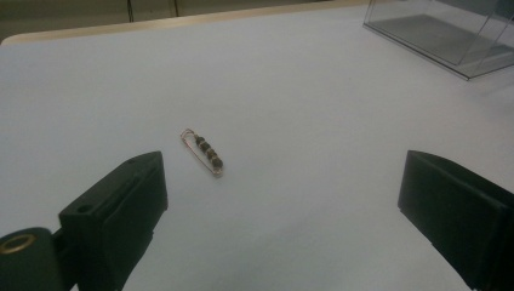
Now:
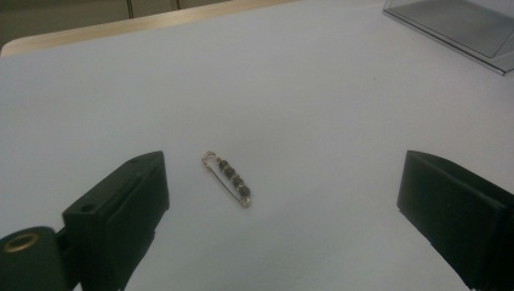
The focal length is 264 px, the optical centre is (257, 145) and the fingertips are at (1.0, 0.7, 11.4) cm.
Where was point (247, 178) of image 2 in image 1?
[222, 153]
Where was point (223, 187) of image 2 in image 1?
[198, 160]
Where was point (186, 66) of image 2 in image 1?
[177, 60]
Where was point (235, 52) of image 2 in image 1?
[225, 52]
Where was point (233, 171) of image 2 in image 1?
[208, 146]
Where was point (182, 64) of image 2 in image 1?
[173, 59]
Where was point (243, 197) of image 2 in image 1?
[215, 167]
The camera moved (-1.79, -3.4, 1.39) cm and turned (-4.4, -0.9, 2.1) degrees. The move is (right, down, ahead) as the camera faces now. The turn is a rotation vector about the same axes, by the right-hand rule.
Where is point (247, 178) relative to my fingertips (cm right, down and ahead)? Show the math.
In image 1: (222, 153)
Lens distortion: small
Without the rotation = (222, 153) rotated by (4.4, 0.9, -2.1) degrees = (226, 134)
Disparity in y = 134 - 178 = -44 px
Pixels from centre = 134 - 145 = -11 px
Depth = (focal length * move down - pixels from centre * move ahead) / disparity = (264 * (-3.4) - (-11) * 1.39) / (-44) = (-897.6 - (-15.29)) / (-44) = -882.31 / (-44) = 20.1 cm
Right of the camera = (x - centre x) * depth / focal length = (247 - 257) * 20.1 / 264 = -0.8 cm
Down from the camera = (y - centre y) * depth / focal length = (178 - 145) * 20.1 / 264 = 2.5 cm
Offset = (right, down, depth) - fingertips = (-0.8, 2.5, 20.1) - (1.0, 0.7, 11.4) = (-1.8, 1.8, 8.7) cm
Between the fingers? no
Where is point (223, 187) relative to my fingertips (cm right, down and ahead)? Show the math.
In image 1: (198, 160)
Lens distortion: small
Without the rotation = (198, 160) rotated by (4.4, 0.9, -2.1) degrees = (203, 142)
Disparity in y = 142 - 187 = -45 px
Pixels from centre = 142 - 145 = -3 px
Depth = (focal length * move down - pixels from centre * move ahead) / disparity = (264 * (-3.4) - (-3) * 1.39) / (-45) = (-897.6 - (-4.17)) / (-45) = -893.43 / (-45) = 19.9 cm
Right of the camera = (x - centre x) * depth / focal length = (223 - 257) * 19.9 / 264 = -2.6 cm
Down from the camera = (y - centre y) * depth / focal length = (187 - 145) * 19.9 / 264 = 3.2 cm
Offset = (right, down, depth) - fingertips = (-2.6, 3.2, 19.9) - (1.0, 0.7, 11.4) = (-3.6, 2.5, 8.5) cm
Between the fingers? no
